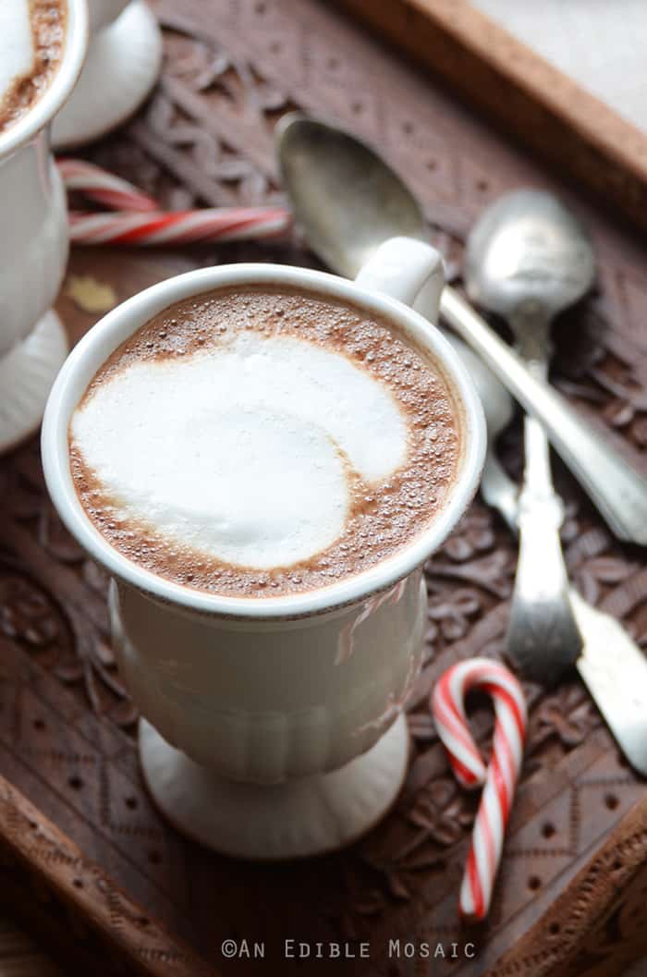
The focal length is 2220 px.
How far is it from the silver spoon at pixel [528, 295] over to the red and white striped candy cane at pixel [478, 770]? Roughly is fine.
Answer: The real-world distance between the silver spoon at pixel [528, 295] and the red and white striped candy cane at pixel [478, 770] is approximately 14 cm.
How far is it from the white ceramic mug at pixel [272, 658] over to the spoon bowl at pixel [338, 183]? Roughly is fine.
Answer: The real-world distance between the white ceramic mug at pixel [272, 658] and the spoon bowl at pixel [338, 183] is approximately 19 cm.
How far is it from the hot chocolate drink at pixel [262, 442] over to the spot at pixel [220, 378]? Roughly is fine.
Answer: The real-world distance between the hot chocolate drink at pixel [262, 442] and the spot at pixel [220, 378] is approximately 2 cm.
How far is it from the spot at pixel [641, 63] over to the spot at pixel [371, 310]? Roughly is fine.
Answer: The real-world distance between the spot at pixel [641, 63] and the spot at pixel [371, 310] is approximately 30 cm.
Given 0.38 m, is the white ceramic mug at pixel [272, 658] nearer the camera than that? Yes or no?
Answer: no
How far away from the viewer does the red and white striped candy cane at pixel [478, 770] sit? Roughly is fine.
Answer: Along the camera's viewing axis, the red and white striped candy cane at pixel [478, 770] is 56 cm out.
